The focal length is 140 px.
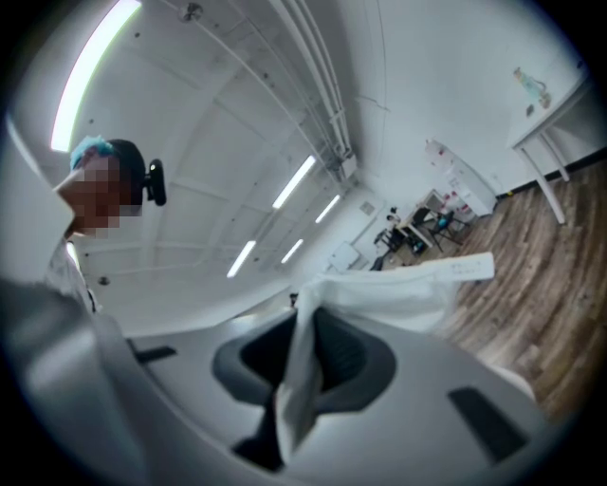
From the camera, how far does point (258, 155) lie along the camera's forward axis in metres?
2.644

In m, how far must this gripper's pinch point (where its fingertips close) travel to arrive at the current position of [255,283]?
5.978

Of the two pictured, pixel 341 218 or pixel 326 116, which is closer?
pixel 326 116

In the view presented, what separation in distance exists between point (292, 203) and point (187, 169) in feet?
10.036

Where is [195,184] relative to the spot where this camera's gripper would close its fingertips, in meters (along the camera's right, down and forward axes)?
(-2.098, -1.055, 2.050)

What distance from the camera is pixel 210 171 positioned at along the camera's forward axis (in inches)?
86.43

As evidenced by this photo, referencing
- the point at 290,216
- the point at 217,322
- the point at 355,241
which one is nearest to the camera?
the point at 217,322

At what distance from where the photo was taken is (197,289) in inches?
136.55

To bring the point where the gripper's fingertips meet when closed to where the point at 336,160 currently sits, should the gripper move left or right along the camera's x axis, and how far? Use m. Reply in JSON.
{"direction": "right", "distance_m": 0.787}

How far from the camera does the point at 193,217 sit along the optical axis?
2.563 m

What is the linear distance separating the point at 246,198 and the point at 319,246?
4.035 metres

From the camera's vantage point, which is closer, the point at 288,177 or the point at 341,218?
the point at 288,177

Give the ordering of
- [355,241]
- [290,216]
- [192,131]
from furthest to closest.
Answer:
[355,241] > [290,216] > [192,131]

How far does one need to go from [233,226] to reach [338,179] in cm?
357.5

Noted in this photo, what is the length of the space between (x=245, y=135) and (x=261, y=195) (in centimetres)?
153.2

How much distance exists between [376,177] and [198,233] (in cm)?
553.4

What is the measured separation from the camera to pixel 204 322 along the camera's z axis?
2.957 meters

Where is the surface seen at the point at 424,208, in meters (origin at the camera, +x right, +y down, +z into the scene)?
(2.047, -0.533, 2.099)

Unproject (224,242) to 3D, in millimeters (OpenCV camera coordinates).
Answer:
(-2392, 116, 3685)

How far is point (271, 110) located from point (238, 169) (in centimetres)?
131.8

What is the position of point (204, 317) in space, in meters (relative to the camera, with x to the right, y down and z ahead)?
(-2.813, 2.131, 3.044)

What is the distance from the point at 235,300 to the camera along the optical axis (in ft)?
13.750

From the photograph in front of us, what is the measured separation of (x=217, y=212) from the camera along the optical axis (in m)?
2.923

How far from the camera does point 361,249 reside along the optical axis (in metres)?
5.960

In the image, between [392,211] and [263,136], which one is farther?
[392,211]

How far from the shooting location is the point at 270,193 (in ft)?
12.002

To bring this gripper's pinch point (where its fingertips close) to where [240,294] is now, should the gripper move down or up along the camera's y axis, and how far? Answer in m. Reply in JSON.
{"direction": "down", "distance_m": 1.905}
